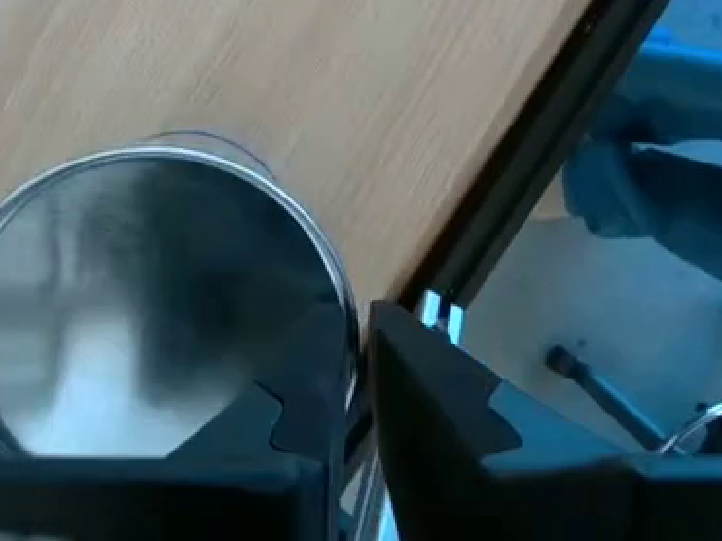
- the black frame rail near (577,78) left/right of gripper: right
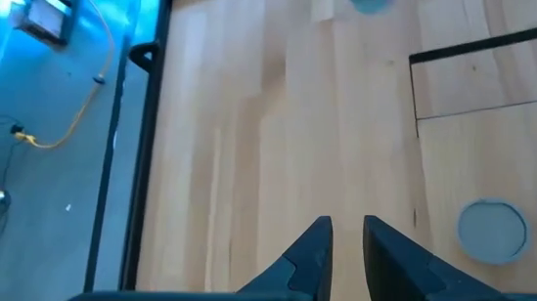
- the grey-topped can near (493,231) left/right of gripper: right
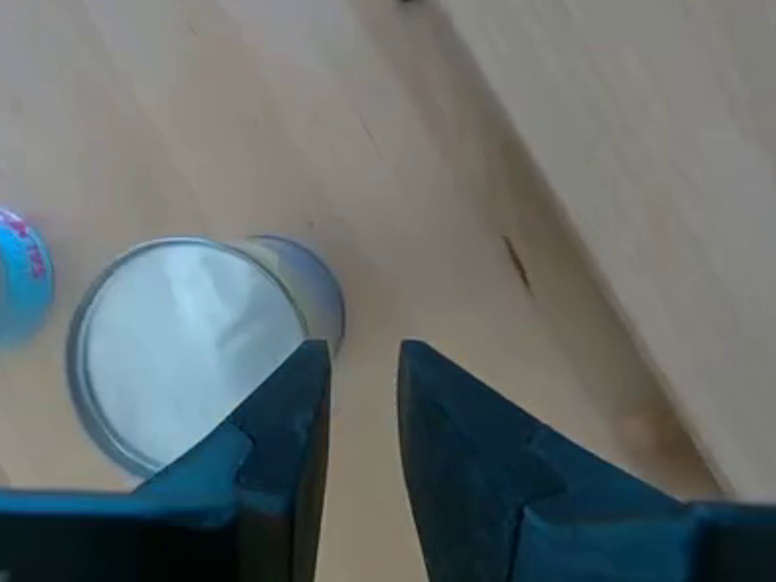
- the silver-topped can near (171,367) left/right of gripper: left
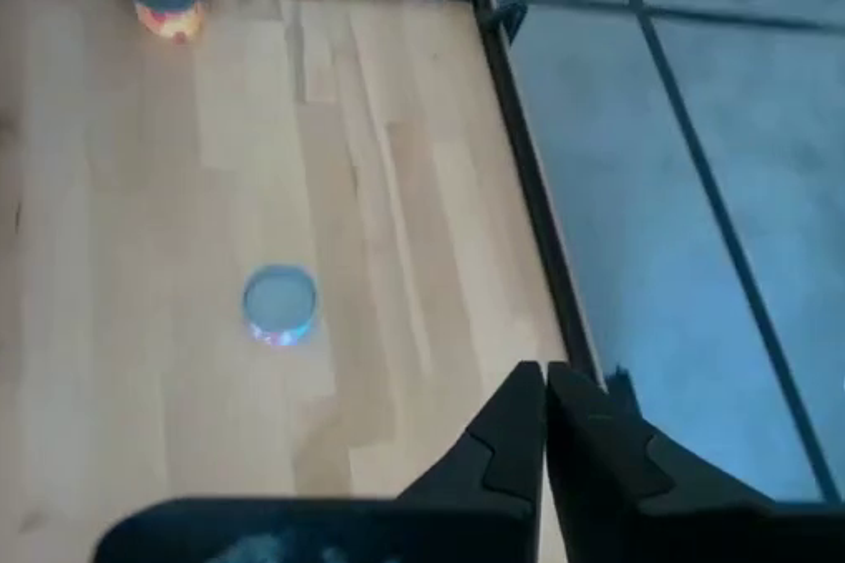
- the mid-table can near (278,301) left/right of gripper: left
